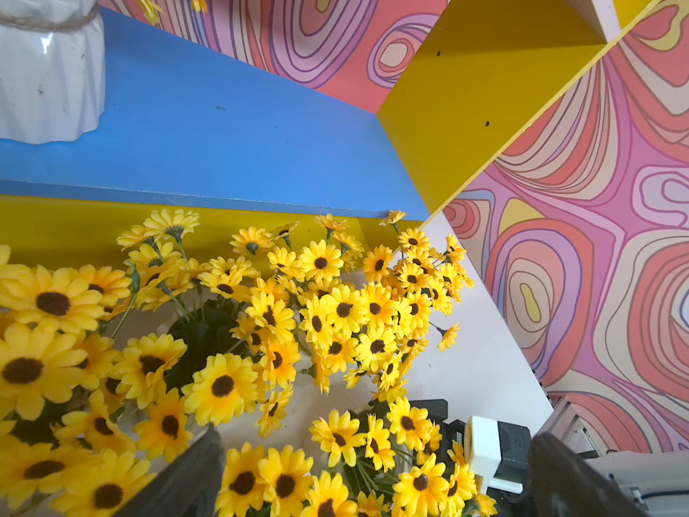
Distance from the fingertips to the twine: 24 centimeters.
